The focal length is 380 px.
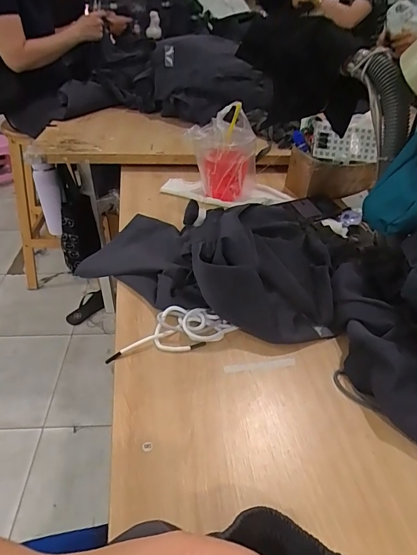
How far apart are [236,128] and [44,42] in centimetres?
73.5

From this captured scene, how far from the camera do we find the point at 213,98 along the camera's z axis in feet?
3.70

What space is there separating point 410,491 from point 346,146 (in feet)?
2.15

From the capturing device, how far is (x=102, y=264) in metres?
0.67

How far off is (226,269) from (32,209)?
5.829 ft

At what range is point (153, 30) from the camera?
244.7 cm

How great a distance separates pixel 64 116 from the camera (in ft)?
4.15

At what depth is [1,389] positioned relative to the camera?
135.6cm

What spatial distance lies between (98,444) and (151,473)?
2.886ft

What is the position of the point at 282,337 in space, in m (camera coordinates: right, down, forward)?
(0.103, 0.084, 0.534)

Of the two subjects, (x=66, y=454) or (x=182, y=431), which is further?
(x=66, y=454)

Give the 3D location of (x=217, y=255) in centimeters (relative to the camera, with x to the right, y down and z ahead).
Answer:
(1.2, -3.1, 53.0)

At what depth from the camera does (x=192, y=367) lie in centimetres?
51.3

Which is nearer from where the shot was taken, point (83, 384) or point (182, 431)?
point (182, 431)

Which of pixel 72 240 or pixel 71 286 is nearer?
pixel 72 240

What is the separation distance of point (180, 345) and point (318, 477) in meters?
0.24

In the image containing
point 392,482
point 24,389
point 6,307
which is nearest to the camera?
point 392,482

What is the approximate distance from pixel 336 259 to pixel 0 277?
1.74 m

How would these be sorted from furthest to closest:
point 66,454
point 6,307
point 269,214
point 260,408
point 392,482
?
point 6,307 → point 66,454 → point 269,214 → point 260,408 → point 392,482

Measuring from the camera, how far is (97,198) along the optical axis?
4.279ft

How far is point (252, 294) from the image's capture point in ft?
1.77

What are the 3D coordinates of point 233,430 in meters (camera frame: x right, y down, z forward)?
(0.028, 0.177, 0.442)

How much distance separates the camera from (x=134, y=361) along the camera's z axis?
0.52m
